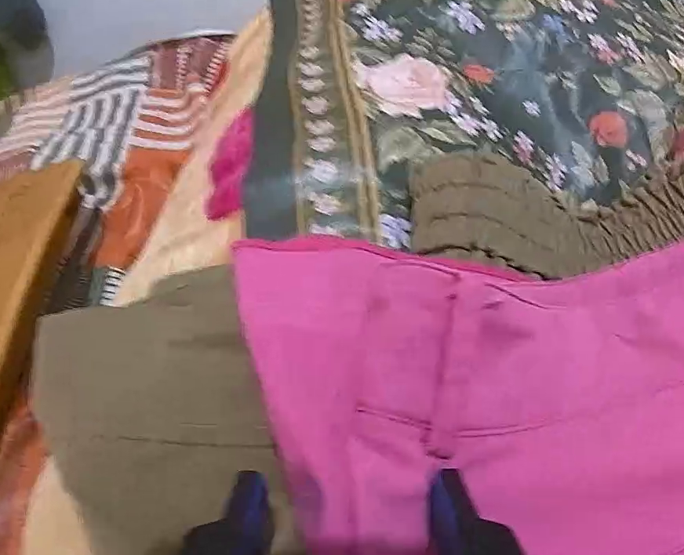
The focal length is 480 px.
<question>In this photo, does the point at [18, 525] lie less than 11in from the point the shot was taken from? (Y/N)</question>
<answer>Y.</answer>
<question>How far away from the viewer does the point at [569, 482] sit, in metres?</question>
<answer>About 0.108m.</answer>
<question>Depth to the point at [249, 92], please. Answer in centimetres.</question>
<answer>About 30.3cm.</answer>
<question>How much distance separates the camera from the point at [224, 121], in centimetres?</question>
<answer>About 30.5cm.</answer>
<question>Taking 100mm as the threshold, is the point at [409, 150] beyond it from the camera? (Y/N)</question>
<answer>Y.</answer>
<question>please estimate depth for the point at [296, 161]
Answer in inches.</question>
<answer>About 9.3in.</answer>
